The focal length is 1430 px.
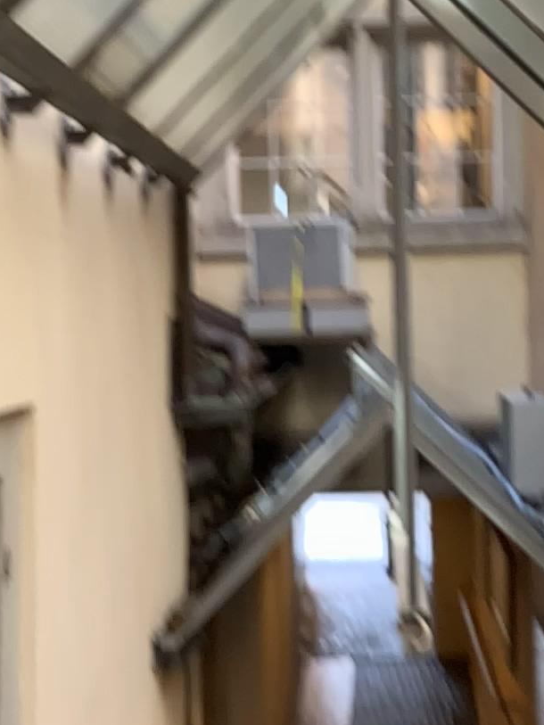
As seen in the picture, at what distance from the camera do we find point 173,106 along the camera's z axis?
4.33 m

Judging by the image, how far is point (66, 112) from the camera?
3.67m

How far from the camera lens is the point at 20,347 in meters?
3.53

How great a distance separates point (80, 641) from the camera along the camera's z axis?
4.22 metres
